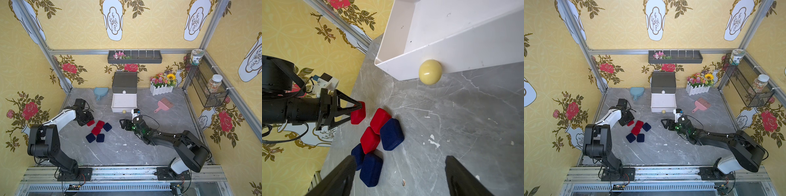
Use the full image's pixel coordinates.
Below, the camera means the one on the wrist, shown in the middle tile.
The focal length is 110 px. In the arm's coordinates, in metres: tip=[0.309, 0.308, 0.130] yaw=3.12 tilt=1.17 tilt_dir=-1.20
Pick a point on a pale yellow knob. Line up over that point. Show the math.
Pale yellow knob: pixel (430, 72)
Spot straight below the gripper: (452, 166)
Error right in the picture ≈ 0.035 m (measured in the arm's xy plane; from this camera angle, the point appears left of the landing spot)
Error up in the picture ≈ 0.086 m
Picture right, in the arm's axes = (cos(yaw), sin(yaw)) = (cos(3.12), sin(3.12)) = (-1.000, 0.022)
Picture up, in the arm's axes = (-sin(yaw), cos(yaw)) = (-0.022, -1.000)
Move = error right · picture right + error up · picture up = 0.035 · (-1.000, 0.022) + 0.086 · (-0.022, -1.000) = (-0.037, -0.085) m
New position = tip + move = (0.309, 0.308) + (-0.037, -0.085) = (0.272, 0.223) m
Length of the move = √((-0.037)² + (-0.085)²) = 0.093 m
Already lined up (within 0.02 m)? 0.093 ≥ 0.02, so no
